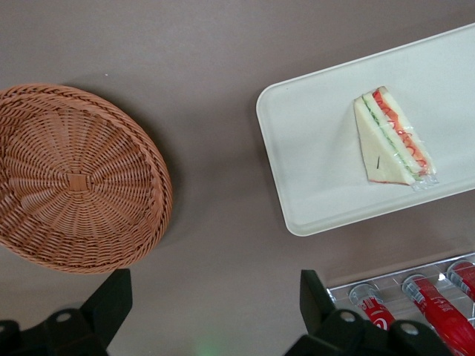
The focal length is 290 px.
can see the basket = True.
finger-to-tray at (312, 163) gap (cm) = 34.0
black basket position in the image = Can't see any black basket.
